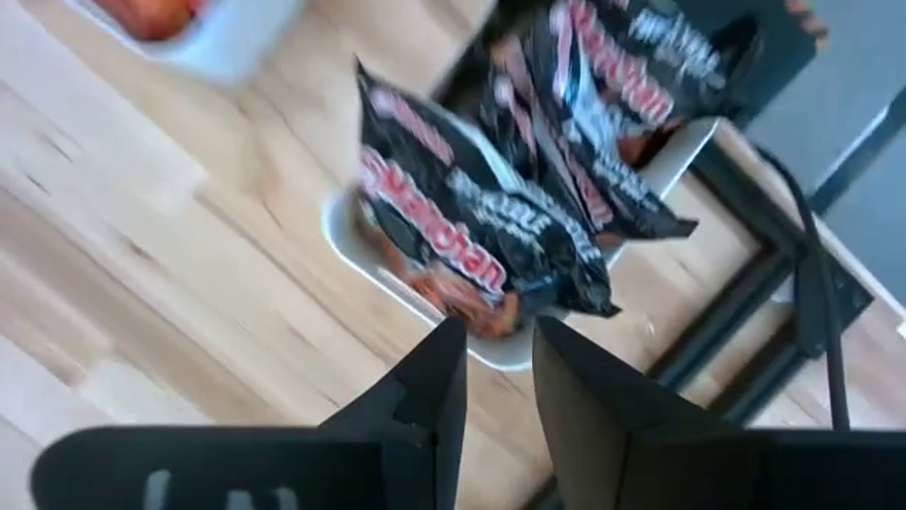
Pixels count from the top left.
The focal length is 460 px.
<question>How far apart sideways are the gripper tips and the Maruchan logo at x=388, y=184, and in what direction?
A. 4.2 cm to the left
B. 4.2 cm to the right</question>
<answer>A</answer>
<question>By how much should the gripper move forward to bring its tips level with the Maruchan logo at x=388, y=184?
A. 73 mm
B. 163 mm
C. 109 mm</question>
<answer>C</answer>
